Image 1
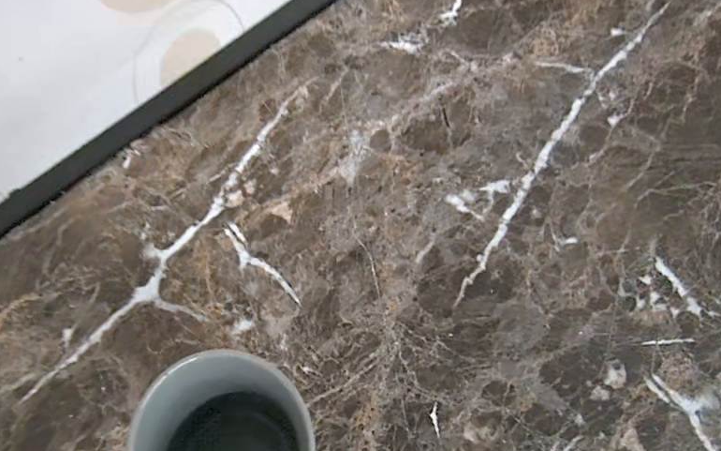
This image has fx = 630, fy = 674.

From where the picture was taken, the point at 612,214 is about 44.9 cm away.
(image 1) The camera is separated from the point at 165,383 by 26.6 cm.
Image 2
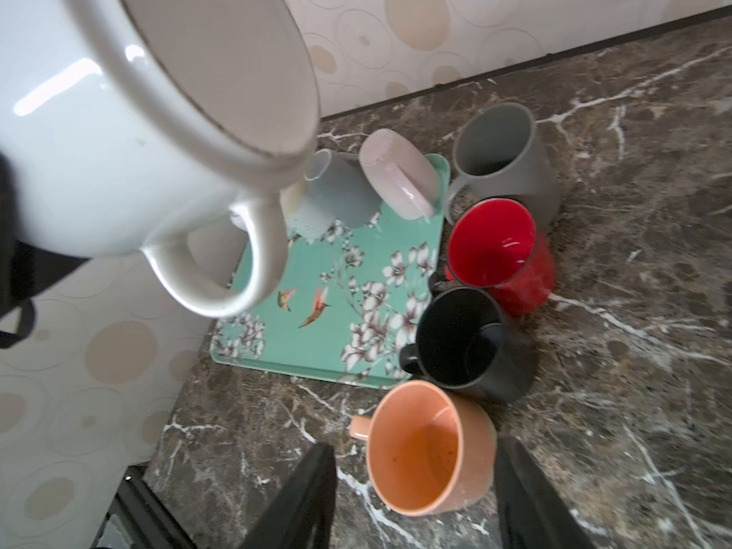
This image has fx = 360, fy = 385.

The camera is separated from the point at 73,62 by 7.8 cm.
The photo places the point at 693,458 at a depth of 23.4 cm.
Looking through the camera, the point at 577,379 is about 30.0 cm away.
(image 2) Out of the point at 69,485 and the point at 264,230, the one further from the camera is the point at 69,485.
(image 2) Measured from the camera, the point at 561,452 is 29.1 cm away.
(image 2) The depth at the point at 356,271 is 53.1 cm.
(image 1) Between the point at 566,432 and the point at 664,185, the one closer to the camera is the point at 566,432.
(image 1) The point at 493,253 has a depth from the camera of 42.9 cm.
